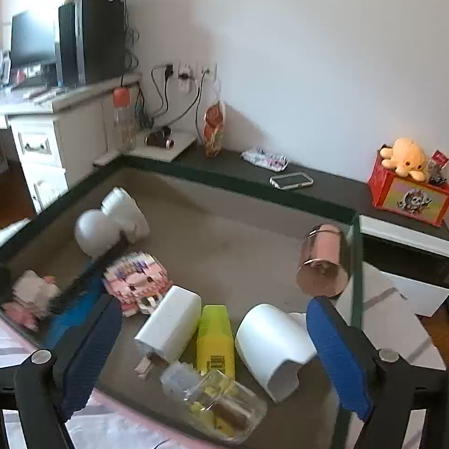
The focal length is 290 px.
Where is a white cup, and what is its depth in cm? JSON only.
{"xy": [273, 345], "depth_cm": 15.3}
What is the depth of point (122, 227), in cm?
24.9
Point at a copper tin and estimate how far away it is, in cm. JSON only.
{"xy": [325, 261], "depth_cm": 21.8}
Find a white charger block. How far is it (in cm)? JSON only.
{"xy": [170, 327], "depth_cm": 16.8}
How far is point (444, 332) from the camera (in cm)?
90.4
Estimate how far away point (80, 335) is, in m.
0.079
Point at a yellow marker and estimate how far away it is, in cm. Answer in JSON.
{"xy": [215, 336], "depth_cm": 18.4}
